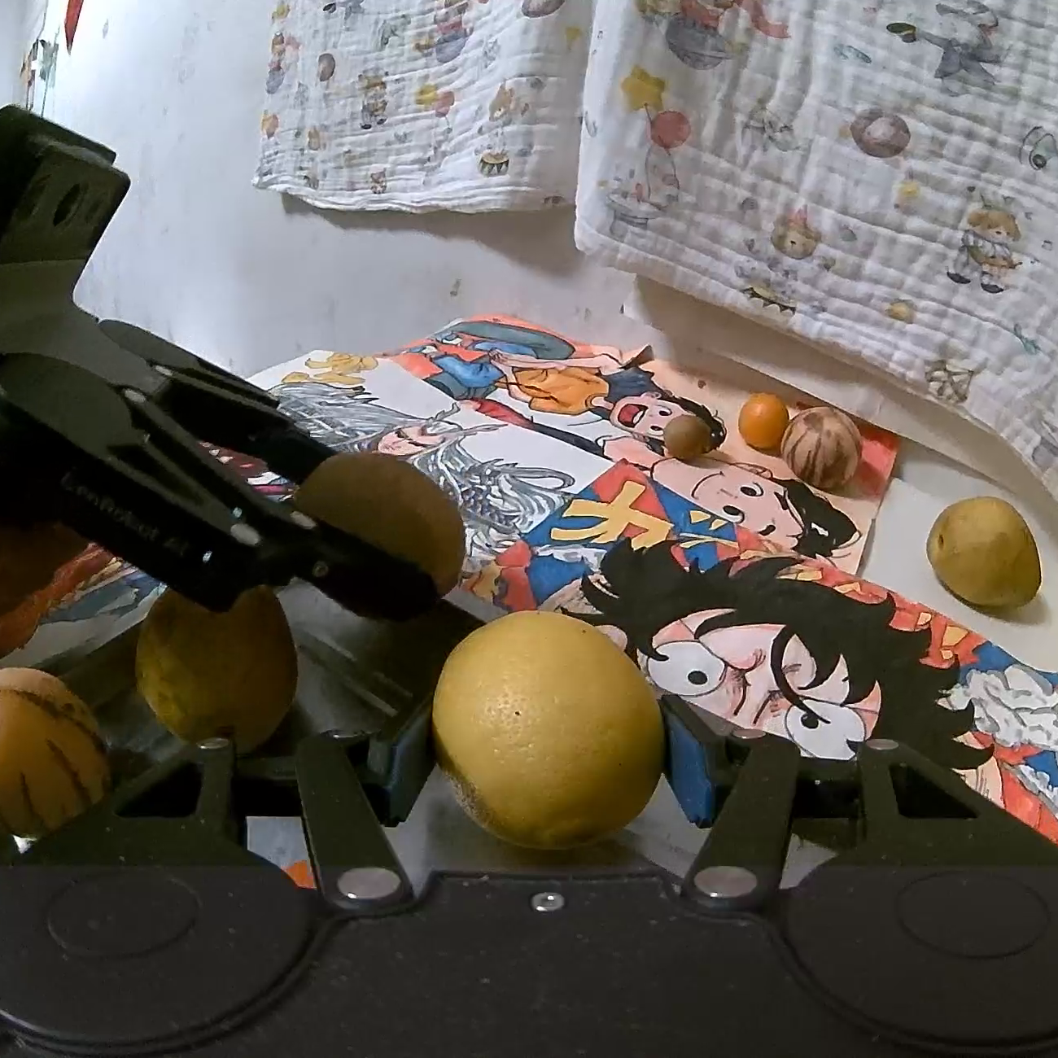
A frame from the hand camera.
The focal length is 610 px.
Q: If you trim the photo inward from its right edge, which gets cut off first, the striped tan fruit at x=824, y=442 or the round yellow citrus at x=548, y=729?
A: The striped tan fruit.
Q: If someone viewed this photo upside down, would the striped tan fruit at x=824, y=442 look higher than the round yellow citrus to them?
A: No.
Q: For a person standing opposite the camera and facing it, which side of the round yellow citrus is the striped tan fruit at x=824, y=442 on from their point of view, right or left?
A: Left.
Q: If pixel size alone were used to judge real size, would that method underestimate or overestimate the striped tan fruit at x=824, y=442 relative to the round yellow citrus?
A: Underestimate.
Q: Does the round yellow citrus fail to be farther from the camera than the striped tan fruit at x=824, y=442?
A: Yes.
